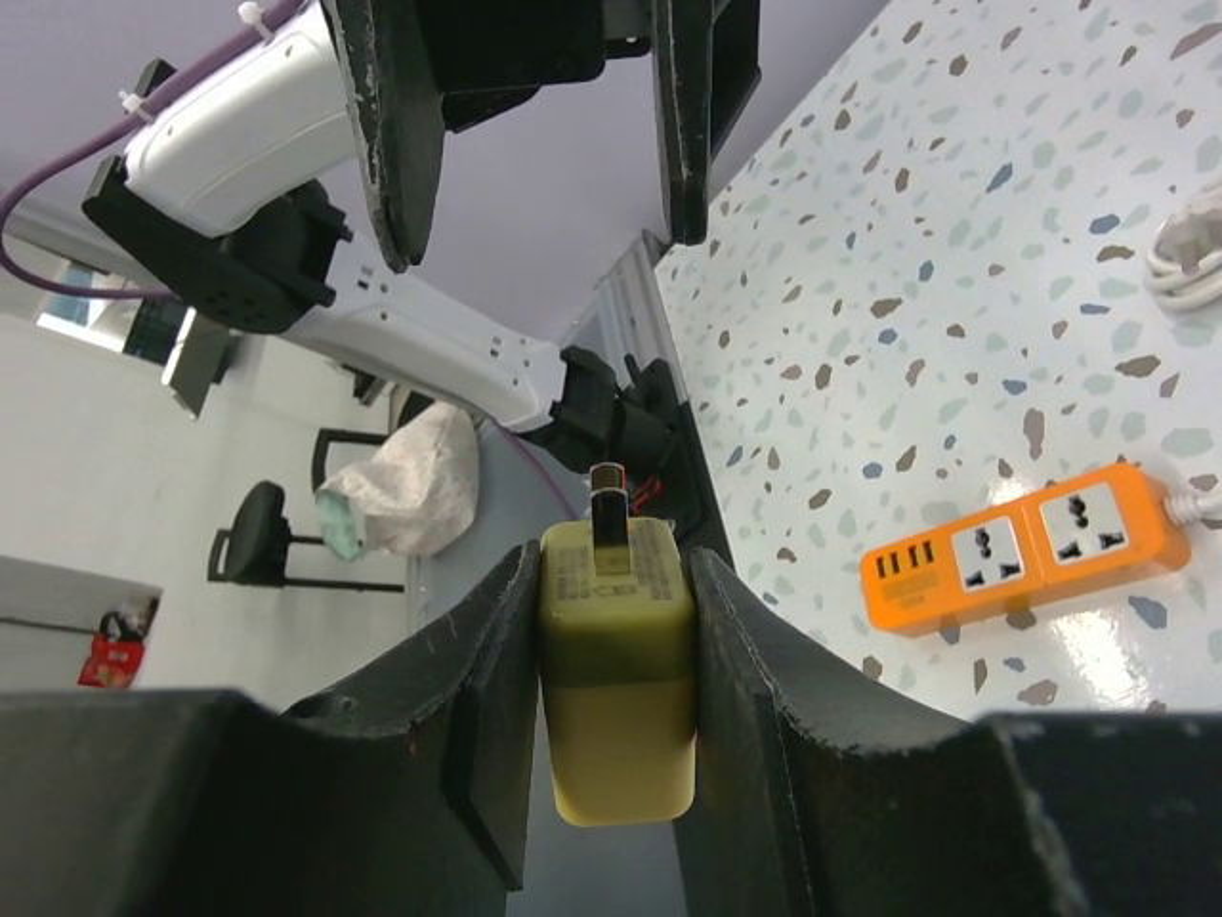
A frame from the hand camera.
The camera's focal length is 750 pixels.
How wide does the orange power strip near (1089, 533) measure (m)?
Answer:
0.052 m
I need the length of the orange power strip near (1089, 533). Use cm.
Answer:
15.8 cm
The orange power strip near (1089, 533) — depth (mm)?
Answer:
358 mm
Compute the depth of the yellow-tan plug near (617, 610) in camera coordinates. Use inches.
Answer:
4.8 in
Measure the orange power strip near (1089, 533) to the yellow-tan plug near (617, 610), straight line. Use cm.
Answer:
32.6 cm
